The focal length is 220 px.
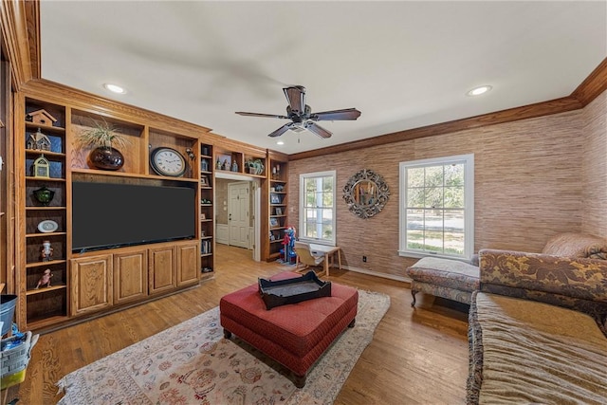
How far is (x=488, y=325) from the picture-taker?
4.97ft

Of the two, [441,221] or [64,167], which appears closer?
[64,167]

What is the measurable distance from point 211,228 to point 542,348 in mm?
4137

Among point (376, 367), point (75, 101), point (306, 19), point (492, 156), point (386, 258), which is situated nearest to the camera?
point (306, 19)

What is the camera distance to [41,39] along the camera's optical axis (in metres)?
1.60

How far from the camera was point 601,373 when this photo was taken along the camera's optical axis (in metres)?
1.09

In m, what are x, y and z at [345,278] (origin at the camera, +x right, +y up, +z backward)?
(0.76, -1.36, -4.02)

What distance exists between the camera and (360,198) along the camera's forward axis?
4359 mm

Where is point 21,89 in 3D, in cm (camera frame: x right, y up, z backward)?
(-269, 107, -213)

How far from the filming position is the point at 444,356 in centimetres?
198

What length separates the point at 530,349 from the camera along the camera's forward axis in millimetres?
1260

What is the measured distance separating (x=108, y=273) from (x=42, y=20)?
2464mm

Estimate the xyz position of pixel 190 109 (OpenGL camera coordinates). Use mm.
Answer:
(-1445, 1185, -2855)

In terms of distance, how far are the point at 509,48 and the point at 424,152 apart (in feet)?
6.61

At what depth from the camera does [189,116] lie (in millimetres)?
3090

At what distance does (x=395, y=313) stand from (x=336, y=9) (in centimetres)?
302

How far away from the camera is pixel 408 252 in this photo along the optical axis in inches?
150

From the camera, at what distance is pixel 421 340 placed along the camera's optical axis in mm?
2213

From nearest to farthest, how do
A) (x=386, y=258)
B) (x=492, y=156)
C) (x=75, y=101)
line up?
1. (x=75, y=101)
2. (x=492, y=156)
3. (x=386, y=258)

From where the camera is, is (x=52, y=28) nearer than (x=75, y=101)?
Yes

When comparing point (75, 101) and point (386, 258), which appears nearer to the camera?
point (75, 101)

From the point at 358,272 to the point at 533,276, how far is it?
2748 millimetres

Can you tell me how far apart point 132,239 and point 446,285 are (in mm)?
4015
